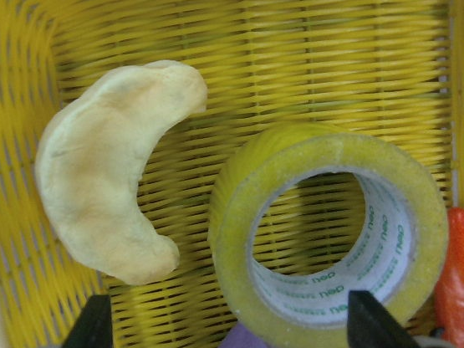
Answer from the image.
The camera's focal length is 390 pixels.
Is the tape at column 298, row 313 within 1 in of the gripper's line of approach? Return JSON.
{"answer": false}
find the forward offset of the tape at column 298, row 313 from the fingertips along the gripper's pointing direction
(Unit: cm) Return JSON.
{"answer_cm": 3.5}
